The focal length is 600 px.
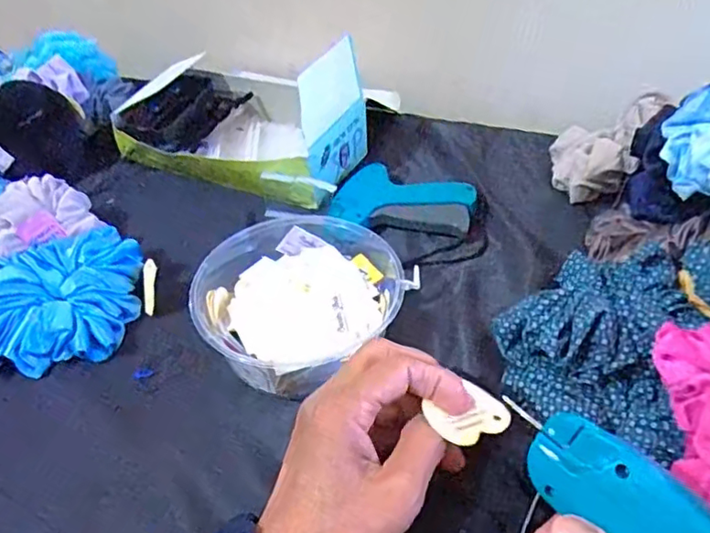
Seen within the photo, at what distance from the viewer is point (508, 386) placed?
0.382m

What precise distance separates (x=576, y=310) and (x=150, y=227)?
406mm

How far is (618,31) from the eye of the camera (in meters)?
0.669

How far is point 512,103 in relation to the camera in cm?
72.0

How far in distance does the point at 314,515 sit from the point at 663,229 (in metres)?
0.335

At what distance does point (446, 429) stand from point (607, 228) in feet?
0.918

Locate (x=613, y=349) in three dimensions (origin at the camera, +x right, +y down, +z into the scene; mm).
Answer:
(154, 49, 370)

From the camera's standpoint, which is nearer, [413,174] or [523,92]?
[413,174]

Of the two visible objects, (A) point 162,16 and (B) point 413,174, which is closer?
(B) point 413,174

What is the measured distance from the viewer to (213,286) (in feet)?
1.400

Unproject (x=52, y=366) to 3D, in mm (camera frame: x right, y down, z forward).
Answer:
(-226, 75, 433)

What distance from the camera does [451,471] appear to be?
313 mm

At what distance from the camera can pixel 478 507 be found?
1.009 ft

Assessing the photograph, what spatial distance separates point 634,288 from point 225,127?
411mm

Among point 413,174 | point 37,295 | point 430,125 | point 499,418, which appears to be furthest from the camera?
point 430,125

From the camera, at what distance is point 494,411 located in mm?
312

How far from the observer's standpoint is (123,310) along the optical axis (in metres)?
0.458

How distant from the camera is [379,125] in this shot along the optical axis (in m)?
0.676

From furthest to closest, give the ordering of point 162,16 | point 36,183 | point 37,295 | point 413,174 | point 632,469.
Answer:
point 162,16
point 413,174
point 36,183
point 37,295
point 632,469

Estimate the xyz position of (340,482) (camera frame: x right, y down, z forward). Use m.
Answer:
(-0.007, 0.097, 0.269)

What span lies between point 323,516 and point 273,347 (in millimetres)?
145

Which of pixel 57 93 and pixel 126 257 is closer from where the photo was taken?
pixel 126 257

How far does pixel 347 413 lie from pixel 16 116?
1.648ft
